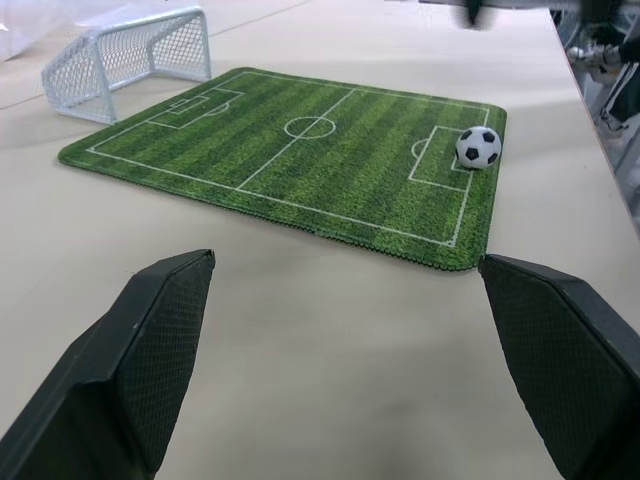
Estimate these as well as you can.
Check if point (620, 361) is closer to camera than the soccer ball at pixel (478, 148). yes
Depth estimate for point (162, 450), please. 7 centimetres.
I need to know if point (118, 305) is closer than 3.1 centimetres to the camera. no
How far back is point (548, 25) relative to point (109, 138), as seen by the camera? Point (548, 25) sits 30 centimetres further back.
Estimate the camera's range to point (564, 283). Roughly 7 centimetres from the viewpoint.
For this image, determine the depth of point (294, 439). The camera is 10 centimetres from point (294, 439).
